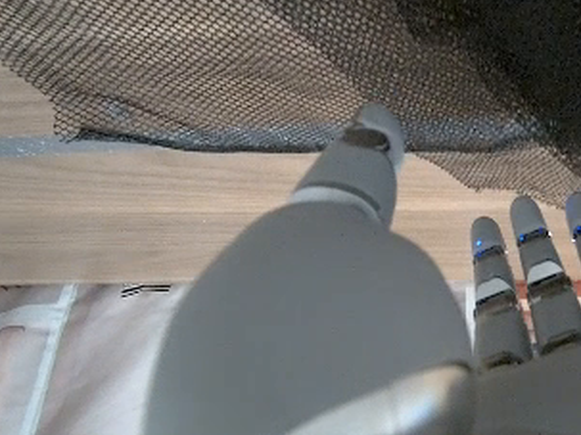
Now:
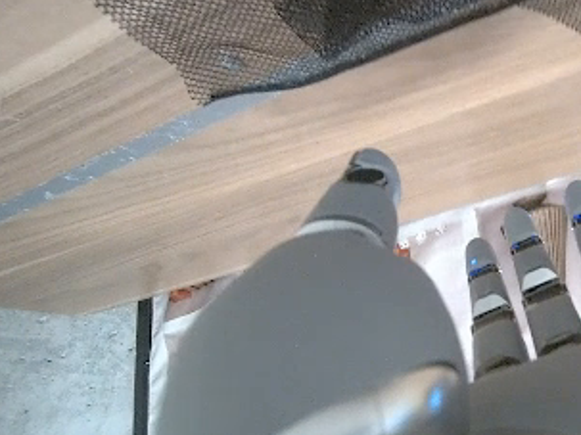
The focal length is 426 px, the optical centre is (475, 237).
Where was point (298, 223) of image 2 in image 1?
[157, 256]
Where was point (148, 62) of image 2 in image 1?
[14, 82]
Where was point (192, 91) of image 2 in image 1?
[57, 121]
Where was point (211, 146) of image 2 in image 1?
[69, 170]
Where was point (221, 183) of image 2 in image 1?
[71, 202]
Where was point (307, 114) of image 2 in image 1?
[194, 172]
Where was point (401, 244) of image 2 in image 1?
hidden
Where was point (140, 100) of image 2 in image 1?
out of view
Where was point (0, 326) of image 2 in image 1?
out of view
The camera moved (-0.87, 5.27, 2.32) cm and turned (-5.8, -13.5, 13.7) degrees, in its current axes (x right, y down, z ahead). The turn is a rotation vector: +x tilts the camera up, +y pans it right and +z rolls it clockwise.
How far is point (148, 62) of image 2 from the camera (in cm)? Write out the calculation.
Same point in image 1: (14, 82)
Lens distortion: small, but non-square pixels can throw off triangulation
Depth ≈ 27.6 cm
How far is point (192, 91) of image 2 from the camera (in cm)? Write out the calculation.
Same point in image 1: (57, 121)
Lens distortion: small, but non-square pixels can throw off triangulation
Depth ≈ 30.1 cm
